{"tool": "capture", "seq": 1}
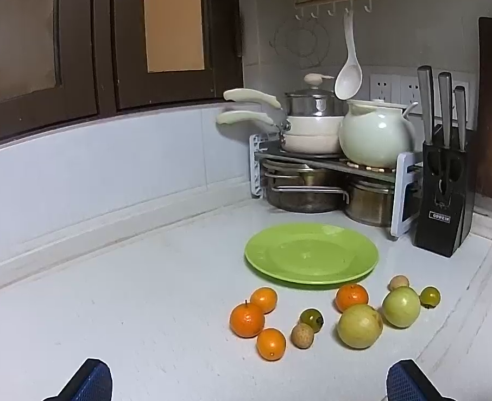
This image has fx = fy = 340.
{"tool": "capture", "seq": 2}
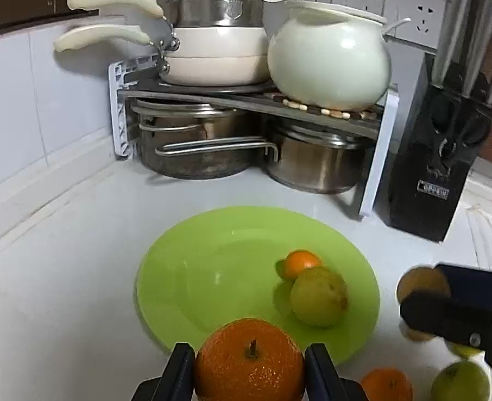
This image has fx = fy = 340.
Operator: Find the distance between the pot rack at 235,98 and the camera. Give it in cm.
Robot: 41.2
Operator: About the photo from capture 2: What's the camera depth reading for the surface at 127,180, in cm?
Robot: 48.0
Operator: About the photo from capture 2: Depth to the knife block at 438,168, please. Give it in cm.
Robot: 36.4
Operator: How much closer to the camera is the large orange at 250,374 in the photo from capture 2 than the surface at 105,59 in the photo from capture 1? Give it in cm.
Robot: 54.6
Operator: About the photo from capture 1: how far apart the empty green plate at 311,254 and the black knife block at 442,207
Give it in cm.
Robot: 25.8
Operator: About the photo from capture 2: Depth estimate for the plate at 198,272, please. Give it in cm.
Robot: 31.2
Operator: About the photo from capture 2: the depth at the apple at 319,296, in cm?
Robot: 24.0
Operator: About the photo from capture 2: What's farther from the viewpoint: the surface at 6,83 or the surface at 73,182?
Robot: surface at 73,182
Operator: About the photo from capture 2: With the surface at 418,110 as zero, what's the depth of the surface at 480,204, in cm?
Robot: 14.4
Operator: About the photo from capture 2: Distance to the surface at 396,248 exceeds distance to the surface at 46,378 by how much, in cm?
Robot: 17.6
